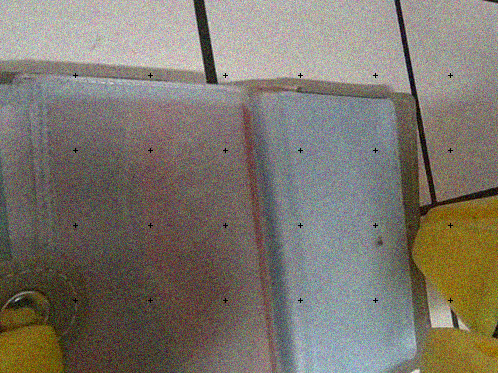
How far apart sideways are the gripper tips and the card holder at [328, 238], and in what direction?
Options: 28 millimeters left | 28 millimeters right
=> 28 millimeters right
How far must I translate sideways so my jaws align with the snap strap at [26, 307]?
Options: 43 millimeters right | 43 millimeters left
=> 43 millimeters left
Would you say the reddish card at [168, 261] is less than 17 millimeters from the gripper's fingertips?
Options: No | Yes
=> No
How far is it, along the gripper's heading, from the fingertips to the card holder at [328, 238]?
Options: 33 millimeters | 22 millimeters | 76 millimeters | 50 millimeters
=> 50 millimeters
